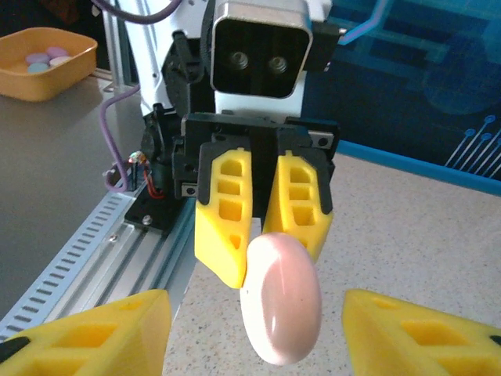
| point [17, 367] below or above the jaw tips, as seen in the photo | Below. |
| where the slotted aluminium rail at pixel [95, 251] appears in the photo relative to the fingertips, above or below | Above. |
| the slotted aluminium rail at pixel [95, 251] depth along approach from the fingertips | 0.256 meters. |
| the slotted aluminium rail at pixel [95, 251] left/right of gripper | Left. |
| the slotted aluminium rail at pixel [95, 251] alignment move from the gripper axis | 0.209 meters left, then 0.176 meters down. |
